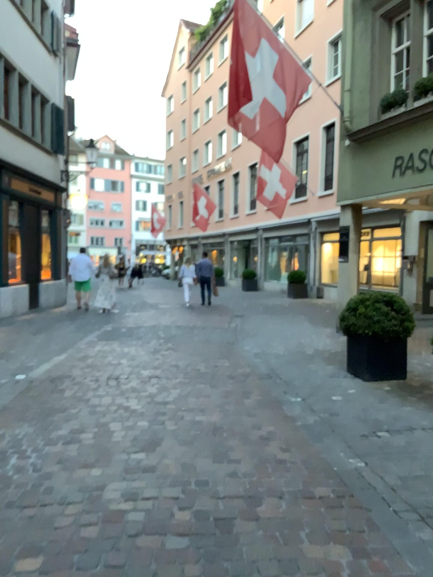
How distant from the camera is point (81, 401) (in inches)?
172

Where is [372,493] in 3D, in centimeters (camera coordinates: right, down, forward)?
(91, 123, 283)

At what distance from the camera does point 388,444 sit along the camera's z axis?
3594 millimetres

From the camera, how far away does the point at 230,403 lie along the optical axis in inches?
174

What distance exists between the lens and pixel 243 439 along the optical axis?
3.54 meters

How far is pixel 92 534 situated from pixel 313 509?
3.76 ft

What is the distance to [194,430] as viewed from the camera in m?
3.67

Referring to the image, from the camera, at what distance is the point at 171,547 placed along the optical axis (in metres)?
2.19

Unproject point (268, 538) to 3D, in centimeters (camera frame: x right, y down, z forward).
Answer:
(25, 121, 229)

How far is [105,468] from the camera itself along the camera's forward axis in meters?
2.97

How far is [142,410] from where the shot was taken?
4.12m

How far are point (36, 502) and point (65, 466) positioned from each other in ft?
1.47

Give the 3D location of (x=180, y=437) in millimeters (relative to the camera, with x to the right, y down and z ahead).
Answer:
(-256, 1127, 3521)

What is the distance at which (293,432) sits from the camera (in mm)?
3748
